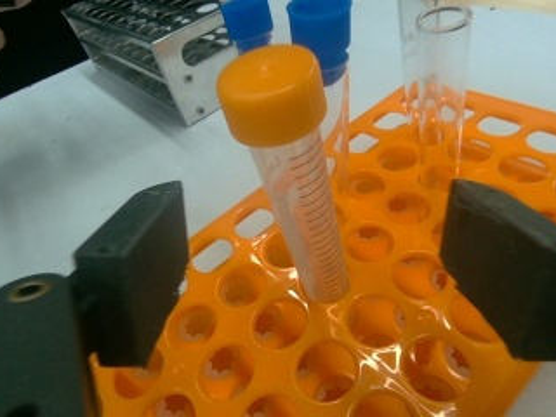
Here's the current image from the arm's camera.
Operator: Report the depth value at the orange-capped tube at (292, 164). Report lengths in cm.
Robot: approximately 8.2 cm
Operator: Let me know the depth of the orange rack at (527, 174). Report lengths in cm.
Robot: approximately 15.1 cm
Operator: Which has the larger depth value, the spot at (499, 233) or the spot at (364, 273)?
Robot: the spot at (364, 273)
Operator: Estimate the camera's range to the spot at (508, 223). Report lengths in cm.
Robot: approximately 7.3 cm
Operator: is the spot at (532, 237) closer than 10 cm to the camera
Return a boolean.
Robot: true
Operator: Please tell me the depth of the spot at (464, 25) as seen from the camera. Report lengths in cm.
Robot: approximately 10.3 cm
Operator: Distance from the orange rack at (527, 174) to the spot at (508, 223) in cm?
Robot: approximately 9.8 cm
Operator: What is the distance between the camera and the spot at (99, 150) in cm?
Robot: approximately 33.8 cm
